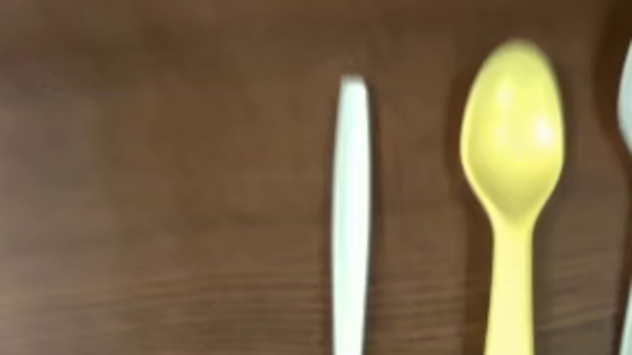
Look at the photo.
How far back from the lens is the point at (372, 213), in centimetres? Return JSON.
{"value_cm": 22.9}

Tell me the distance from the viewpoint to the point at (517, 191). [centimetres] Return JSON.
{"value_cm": 22.0}

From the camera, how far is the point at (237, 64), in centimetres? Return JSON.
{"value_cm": 23.9}

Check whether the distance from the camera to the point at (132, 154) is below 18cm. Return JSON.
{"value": false}

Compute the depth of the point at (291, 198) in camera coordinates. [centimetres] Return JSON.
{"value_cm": 23.1}

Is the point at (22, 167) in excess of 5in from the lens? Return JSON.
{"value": true}

